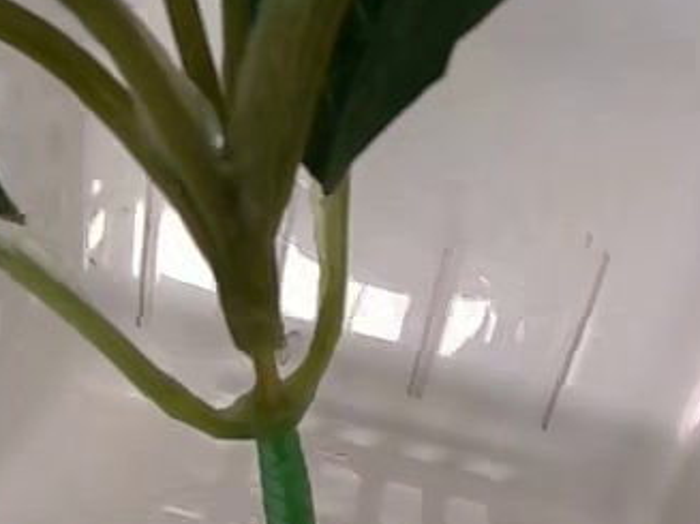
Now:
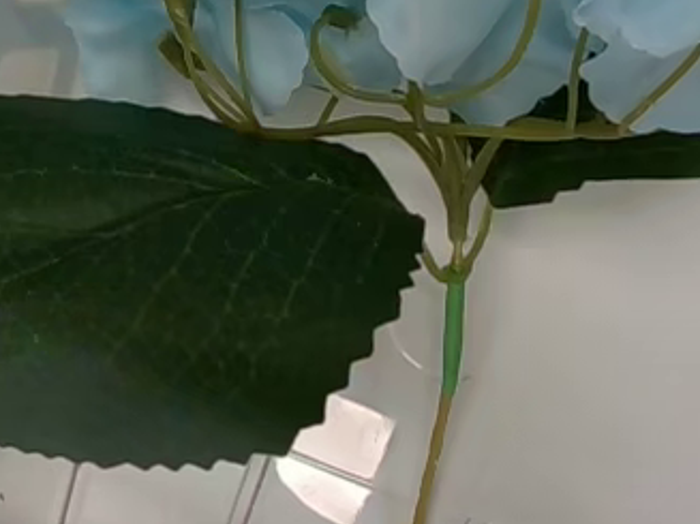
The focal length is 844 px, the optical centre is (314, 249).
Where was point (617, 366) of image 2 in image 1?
[556, 70]
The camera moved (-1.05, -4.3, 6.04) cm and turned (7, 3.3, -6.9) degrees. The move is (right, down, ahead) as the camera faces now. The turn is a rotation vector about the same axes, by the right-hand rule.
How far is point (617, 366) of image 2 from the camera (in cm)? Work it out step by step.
Match in image 1: (556, 70)
Lens distortion: small
With the camera's turn undone = (556, 70) rotated by (-7, -3.3, 6.9) degrees = (514, 204)
Parallax in y = 204 − 366 = -162 px
Pixels from centre = 204 − 249 = -45 px
Depth = (focal length × move down − pixels from centre × move ahead) ÷ parallax = (844 × (-4.3) − (-45) × 6.04) ÷ (-162) = (-3629.2 − (-271.8)) ÷ (-162) = -3357.4 ÷ (-162) = 20.7 cm
